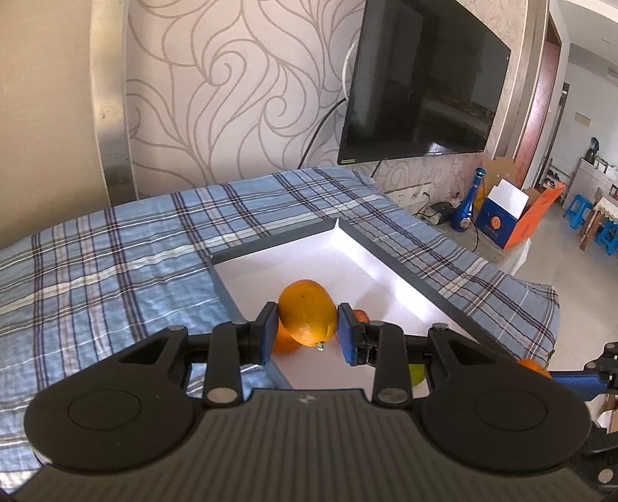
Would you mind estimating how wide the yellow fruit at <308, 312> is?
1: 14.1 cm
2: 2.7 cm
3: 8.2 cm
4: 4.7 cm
2: 2.7 cm

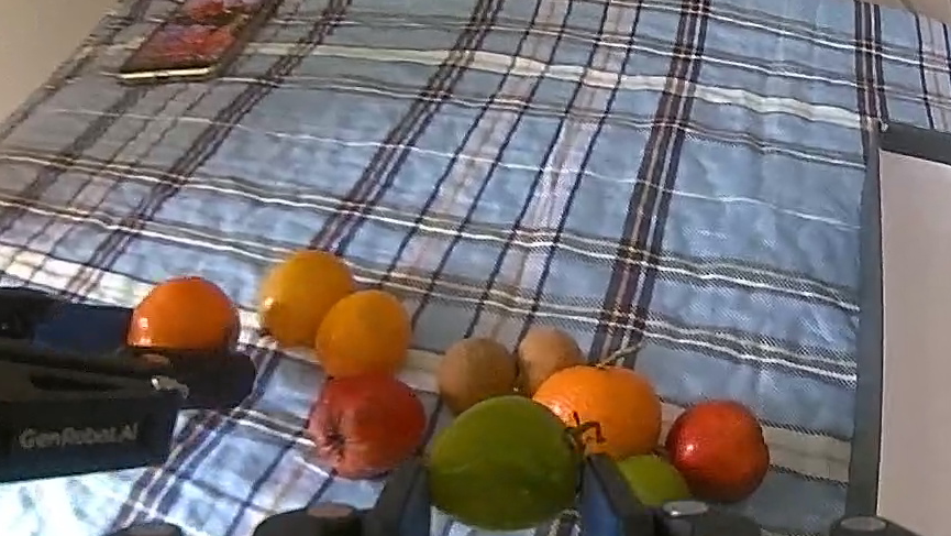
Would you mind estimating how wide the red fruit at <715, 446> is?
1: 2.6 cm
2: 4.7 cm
1: 2.6 cm

